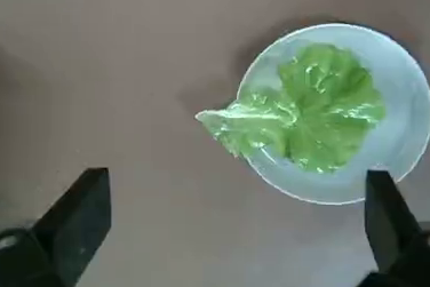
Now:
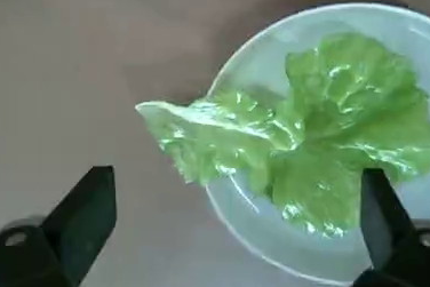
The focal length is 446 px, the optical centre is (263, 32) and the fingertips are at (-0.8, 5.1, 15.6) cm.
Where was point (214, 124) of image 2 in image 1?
[243, 116]
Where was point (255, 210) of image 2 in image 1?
[280, 166]
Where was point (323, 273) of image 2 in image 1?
[332, 199]
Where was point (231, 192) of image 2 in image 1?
[263, 158]
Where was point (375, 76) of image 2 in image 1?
[333, 66]
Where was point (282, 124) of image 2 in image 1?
[284, 107]
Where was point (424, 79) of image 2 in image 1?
[365, 61]
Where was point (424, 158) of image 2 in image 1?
[378, 110]
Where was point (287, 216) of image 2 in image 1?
[302, 165]
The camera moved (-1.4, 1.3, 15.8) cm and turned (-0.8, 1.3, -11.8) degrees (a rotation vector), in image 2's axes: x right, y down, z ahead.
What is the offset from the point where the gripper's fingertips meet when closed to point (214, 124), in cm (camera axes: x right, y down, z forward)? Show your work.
Match in image 1: (243, 116)
Lens distortion: small
With the camera's turn undone = (243, 116) rotated by (0.8, -1.3, 11.8) degrees = (217, 103)
Shift in y = 103 - 124 = -21 px
Pixels from centre = 103 - 32 = 71 px
Depth = (focal length × move down - pixels from centre × move ahead) / shift = (446 × 1.3 - 71 × 15.8) / (-21) = (579.8 - 1121.8) / (-21) = -542 / (-21) = 25.8 cm
Right of the camera = (x - centre x) × depth / focal length = (214 - 263) × 25.8 / 446 = -2.8 cm
Down from the camera = (y - centre y) × depth / focal length = (124 - 32) × 25.8 / 446 = 5.3 cm
Offset = (right, down, depth) - fingertips = (-2.8, 5.3, 25.8) - (-0.8, 5.1, 15.6) = (-2.0, 0.2, 10.2) cm
Between the fingers? no
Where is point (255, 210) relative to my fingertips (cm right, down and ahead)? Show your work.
Match in image 1: (280, 166)
Lens distortion: small
With the camera's turn undone = (280, 166) rotated by (0.8, -1.3, 11.8) degrees = (243, 159)
Shift in y = 159 - 210 = -51 px
Pixels from centre = 159 - 32 = 127 px
Depth = (focal length × move down - pixels from centre × move ahead) / shift = (446 × 1.3 - 127 × 15.8) / (-51) = (579.8 - 2006.6) / (-51) = -1426.8 / (-51) = 28.0 cm
Right of the camera = (x - centre x) × depth / focal length = (255 - 263) × 28.0 / 446 = -0.5 cm
Down from the camera = (y - centre y) × depth / focal length = (210 - 32) × 28.0 / 446 = 11.2 cm
Offset = (right, down, depth) - fingertips = (-0.5, 11.2, 28.0) - (-0.8, 5.1, 15.6) = (0.3, 6.1, 12.4) cm
Between the fingers? no
